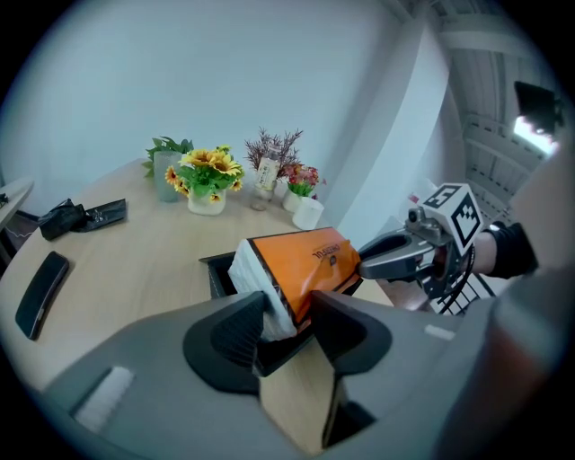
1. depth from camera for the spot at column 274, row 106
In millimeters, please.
~595 millimeters
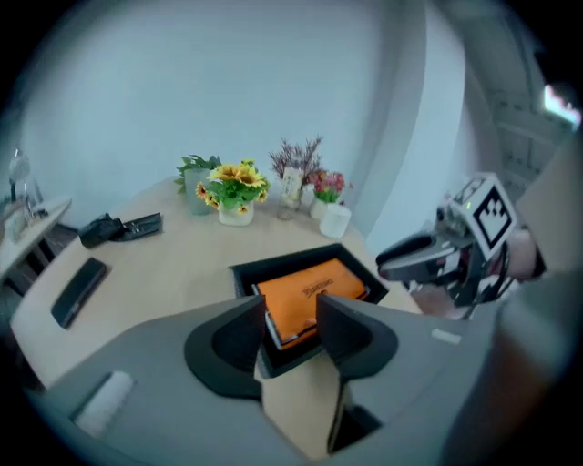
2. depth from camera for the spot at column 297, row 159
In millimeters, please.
~398 millimeters
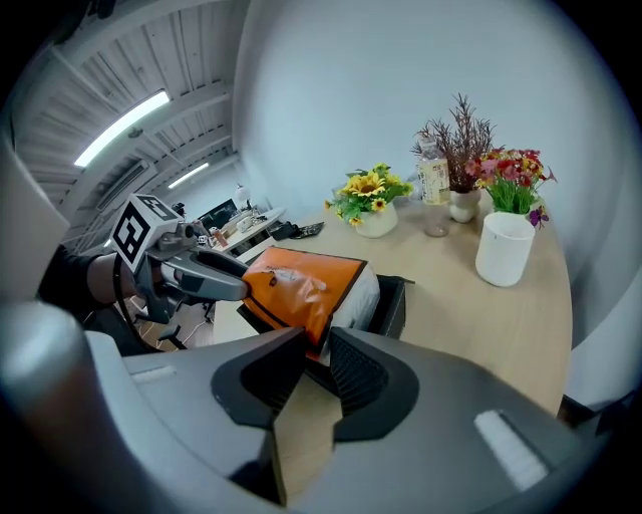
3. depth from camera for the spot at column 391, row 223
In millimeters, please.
~397 millimeters
